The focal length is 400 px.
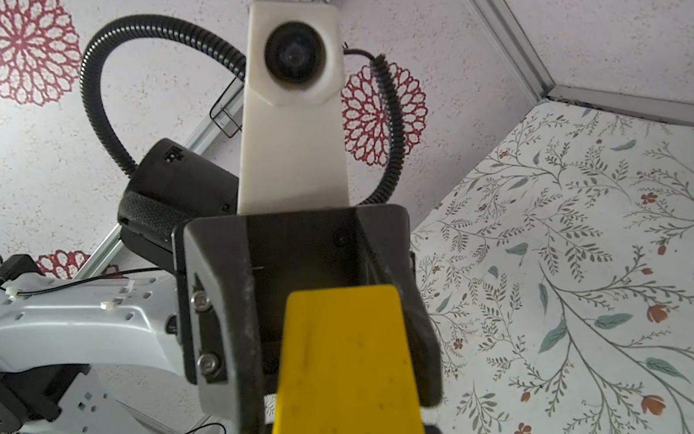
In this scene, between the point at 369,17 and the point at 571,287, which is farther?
the point at 369,17

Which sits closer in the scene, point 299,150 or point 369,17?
point 299,150

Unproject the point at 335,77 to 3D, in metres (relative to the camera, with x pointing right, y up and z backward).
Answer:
(-0.004, 0.049, -0.149)

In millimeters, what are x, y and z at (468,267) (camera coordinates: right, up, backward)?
(168, -66, -541)

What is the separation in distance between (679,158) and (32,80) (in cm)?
86.8

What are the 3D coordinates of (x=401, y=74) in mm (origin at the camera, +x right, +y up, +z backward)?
(96, 231, -687)

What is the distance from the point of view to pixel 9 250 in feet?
2.299

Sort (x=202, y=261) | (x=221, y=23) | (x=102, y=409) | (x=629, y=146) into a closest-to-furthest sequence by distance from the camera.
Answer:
(x=202, y=261) → (x=102, y=409) → (x=629, y=146) → (x=221, y=23)

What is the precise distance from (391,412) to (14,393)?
426 mm

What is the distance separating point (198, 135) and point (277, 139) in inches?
21.72

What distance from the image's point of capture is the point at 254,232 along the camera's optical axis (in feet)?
0.498

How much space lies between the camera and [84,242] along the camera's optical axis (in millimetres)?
716

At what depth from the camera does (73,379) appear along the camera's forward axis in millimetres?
404

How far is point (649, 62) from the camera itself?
468mm

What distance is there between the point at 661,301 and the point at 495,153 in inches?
14.52

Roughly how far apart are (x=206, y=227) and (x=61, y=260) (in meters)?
0.756

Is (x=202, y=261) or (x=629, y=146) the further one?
(x=629, y=146)

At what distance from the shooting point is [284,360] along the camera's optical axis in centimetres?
8.8

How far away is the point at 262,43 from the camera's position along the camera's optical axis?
0.141 m

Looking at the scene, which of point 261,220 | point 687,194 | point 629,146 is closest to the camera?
point 261,220

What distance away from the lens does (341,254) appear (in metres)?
0.160

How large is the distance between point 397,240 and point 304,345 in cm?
5.6

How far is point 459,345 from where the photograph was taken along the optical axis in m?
0.468
